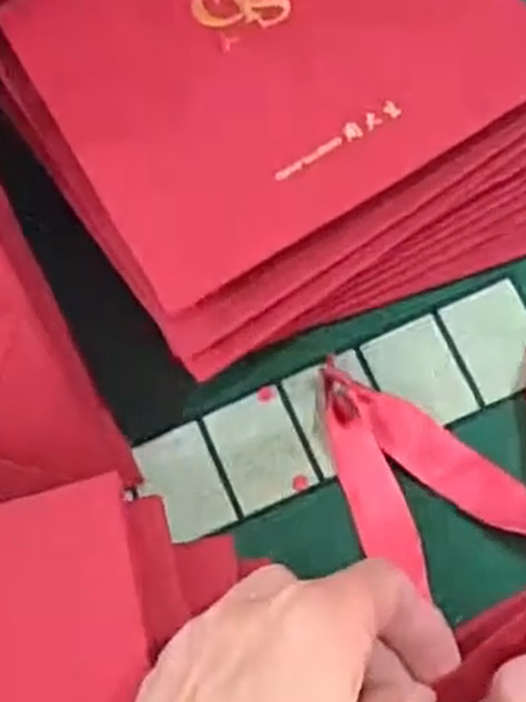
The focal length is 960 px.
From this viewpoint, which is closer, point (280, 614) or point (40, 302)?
point (280, 614)

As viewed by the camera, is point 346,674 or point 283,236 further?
point 283,236

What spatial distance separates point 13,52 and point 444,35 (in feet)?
0.475

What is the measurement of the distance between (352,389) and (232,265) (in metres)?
0.075

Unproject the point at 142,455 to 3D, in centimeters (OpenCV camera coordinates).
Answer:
(-4.3, 3.7, 34.3)

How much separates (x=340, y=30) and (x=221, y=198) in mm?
67

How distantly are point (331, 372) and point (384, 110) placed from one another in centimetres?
9.4

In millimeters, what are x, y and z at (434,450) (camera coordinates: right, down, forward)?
(59, 34, 324)

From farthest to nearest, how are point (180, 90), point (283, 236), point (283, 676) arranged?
1. point (180, 90)
2. point (283, 236)
3. point (283, 676)

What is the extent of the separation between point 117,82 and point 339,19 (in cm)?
7.3

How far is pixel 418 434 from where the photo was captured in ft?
1.070

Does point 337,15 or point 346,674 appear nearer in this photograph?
point 346,674

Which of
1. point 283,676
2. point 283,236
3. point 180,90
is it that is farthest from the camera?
point 180,90

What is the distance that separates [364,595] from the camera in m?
0.244

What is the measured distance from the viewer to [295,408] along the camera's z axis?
0.341 metres

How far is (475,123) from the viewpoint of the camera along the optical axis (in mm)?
283

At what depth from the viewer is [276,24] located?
0.314 metres

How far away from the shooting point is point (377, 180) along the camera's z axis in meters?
0.283

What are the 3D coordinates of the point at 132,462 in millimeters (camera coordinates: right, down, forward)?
(-47, 40, 346)

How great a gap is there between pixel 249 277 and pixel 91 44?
0.337 feet

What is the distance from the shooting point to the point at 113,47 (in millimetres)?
322

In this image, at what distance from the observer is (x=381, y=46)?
29.8 cm

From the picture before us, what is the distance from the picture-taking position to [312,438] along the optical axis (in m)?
0.337
